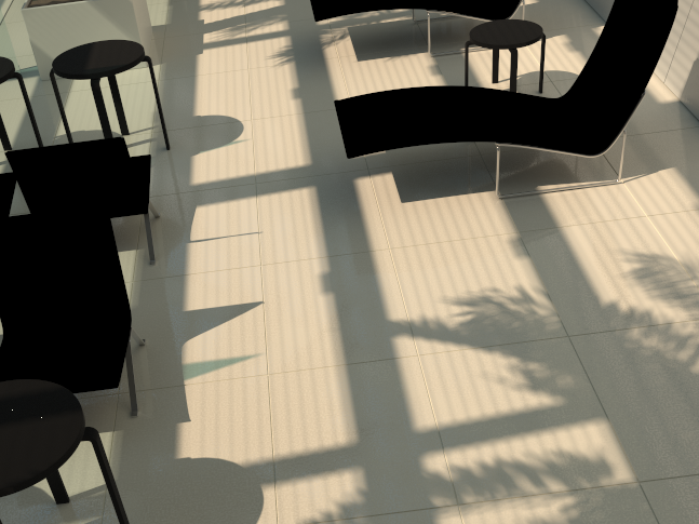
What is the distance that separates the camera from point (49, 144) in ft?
26.0

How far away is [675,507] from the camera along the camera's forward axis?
13.3 ft

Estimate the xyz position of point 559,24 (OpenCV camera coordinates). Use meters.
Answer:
(1.91, -2.13, 9.19)

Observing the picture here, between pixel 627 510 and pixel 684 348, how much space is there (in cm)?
125

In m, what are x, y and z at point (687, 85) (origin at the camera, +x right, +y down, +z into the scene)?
(2.53, -1.28, 7.47)

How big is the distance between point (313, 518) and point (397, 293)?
6.02ft

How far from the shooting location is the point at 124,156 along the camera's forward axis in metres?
5.80

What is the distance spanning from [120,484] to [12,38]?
7191 mm

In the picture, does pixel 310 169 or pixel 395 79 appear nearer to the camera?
pixel 310 169

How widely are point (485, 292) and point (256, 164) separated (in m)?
2.42

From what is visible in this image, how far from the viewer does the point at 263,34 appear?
9.70m

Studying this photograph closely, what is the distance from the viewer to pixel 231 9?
411 inches

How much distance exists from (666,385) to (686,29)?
3798 millimetres

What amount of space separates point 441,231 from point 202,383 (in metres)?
1.98

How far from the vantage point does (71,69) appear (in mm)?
7038

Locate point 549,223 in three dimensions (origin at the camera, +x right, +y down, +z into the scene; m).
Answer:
(1.27, -0.23, 6.19)

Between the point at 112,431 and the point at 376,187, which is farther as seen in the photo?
the point at 376,187

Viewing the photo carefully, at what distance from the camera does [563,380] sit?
15.9ft

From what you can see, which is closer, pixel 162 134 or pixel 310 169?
pixel 310 169

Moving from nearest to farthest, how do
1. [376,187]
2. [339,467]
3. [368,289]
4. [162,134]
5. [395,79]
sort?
[339,467], [368,289], [376,187], [162,134], [395,79]

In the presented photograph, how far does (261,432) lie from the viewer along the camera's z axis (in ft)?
15.3

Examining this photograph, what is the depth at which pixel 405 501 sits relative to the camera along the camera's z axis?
4190 mm

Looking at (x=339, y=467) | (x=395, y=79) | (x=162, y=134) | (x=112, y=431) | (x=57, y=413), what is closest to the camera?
(x=57, y=413)
